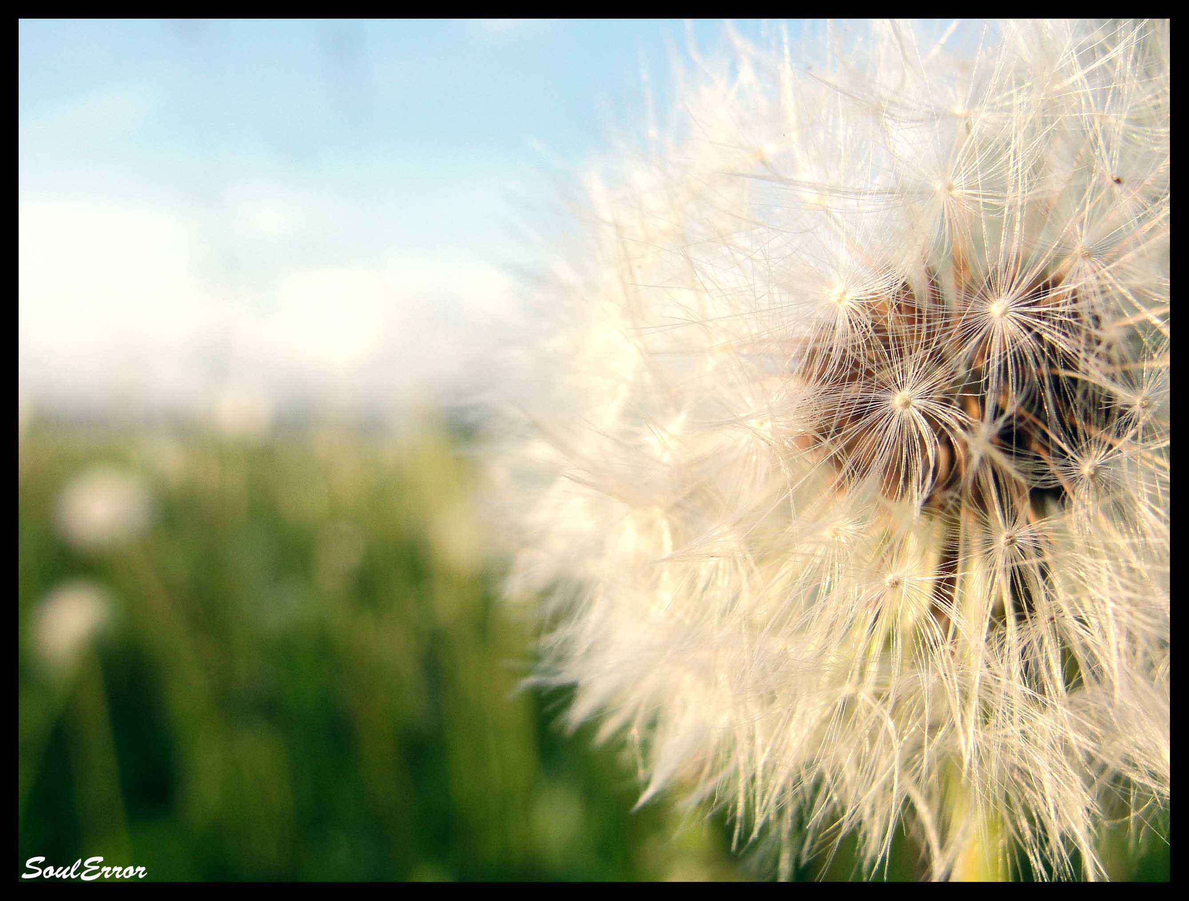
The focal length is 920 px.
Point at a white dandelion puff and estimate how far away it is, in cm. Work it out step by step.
Location: (872, 443)
Edge pixels: (866, 859), (901, 27)
Span in pixels = sqrt((901 - 866)**2 + (859 - 27)**2) = 833 px
Actual span ~ 4.3 cm
Distance from the camera = focal length * actual span / span in pixels = 920 * 4.3 / 833 = 4.7 cm
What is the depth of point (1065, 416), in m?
0.045
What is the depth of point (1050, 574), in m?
0.047
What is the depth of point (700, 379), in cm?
5.1
